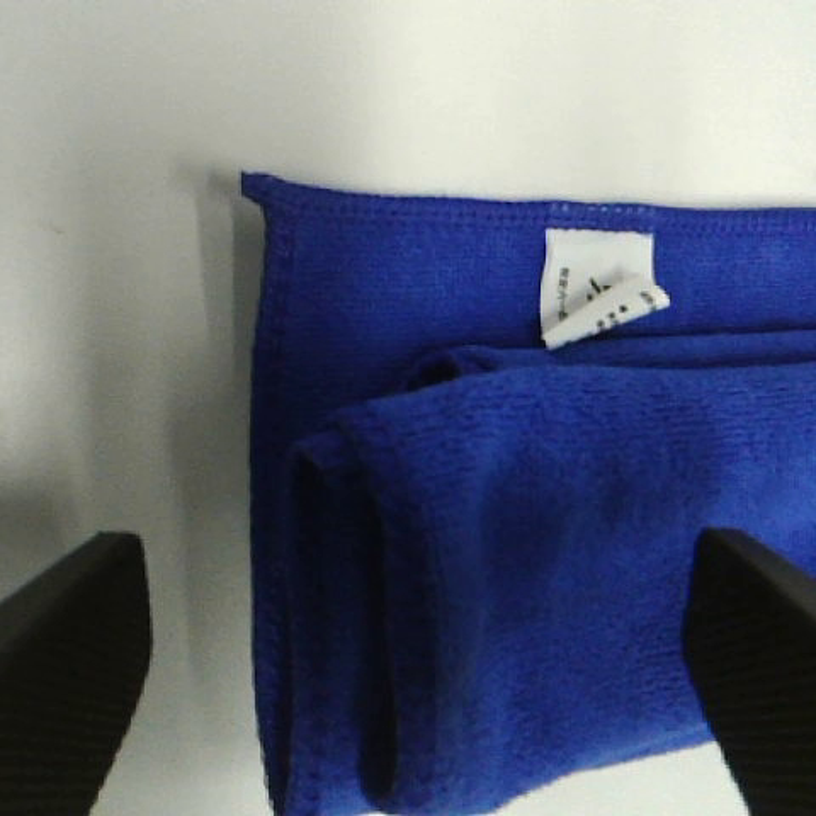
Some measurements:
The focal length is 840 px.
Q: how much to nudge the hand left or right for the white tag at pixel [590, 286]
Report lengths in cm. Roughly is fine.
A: 4 centimetres right
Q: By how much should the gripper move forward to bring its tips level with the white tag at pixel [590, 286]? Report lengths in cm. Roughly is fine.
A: 7 centimetres
